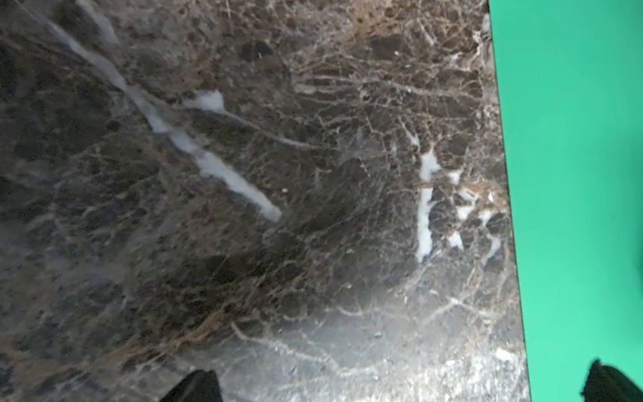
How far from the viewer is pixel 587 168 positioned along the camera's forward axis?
0.160 metres

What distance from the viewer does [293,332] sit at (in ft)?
0.473

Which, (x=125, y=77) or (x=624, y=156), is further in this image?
(x=624, y=156)

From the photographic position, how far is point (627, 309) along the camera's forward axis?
0.167m

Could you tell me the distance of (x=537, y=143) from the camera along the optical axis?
15.5 centimetres

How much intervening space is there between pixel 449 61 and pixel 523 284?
91mm

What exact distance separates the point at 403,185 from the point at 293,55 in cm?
5.9

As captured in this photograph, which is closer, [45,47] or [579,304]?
[45,47]

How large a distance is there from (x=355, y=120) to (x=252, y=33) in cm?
4.4

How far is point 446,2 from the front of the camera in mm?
146

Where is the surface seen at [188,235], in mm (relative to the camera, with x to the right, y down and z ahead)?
(-40, 9, 138)

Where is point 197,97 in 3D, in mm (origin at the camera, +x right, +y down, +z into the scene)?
(-38, -32, 136)

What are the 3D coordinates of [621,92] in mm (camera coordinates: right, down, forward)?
(140, -47, 161)

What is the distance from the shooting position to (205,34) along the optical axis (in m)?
0.135

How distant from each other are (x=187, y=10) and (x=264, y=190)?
5.9 centimetres

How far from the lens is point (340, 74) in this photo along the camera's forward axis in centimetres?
14.2

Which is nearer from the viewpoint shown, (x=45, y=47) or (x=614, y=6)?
(x=45, y=47)

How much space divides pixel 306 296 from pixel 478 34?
4.53 inches

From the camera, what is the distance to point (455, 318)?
15.3cm

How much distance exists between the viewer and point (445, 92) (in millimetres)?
148

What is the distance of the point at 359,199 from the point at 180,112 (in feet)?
0.210
